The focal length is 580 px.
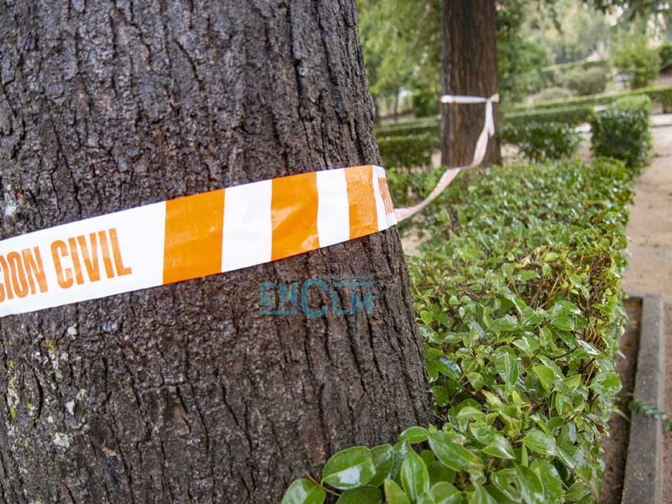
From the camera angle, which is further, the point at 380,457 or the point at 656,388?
the point at 656,388

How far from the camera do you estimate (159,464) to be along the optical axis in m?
1.22

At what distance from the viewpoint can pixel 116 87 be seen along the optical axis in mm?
1134

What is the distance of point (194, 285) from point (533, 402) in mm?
996

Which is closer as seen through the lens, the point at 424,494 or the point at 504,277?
the point at 424,494

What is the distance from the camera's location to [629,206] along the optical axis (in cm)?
957

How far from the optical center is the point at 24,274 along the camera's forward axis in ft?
3.94

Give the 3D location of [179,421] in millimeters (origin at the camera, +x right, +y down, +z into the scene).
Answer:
(-330, 358, 1202)

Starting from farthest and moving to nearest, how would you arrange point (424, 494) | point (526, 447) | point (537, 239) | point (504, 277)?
1. point (537, 239)
2. point (504, 277)
3. point (526, 447)
4. point (424, 494)

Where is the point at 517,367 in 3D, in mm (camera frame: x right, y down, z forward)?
(483, 308, 1570)

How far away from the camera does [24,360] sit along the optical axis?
1239mm

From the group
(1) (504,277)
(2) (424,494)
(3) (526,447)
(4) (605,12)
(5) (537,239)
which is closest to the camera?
(2) (424,494)

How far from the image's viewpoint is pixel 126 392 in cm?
119

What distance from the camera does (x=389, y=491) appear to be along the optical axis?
1.09 m

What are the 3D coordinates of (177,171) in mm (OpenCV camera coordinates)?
(-325, -165, 1166)

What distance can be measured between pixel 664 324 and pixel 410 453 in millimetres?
4469

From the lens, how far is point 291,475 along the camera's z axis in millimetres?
1273

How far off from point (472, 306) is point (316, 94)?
106 cm

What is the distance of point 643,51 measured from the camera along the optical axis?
31.8 metres

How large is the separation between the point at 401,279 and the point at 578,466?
2.09 ft

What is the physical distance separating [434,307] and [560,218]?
184 centimetres

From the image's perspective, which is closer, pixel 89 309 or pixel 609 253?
pixel 89 309

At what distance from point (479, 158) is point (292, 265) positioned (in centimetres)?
620
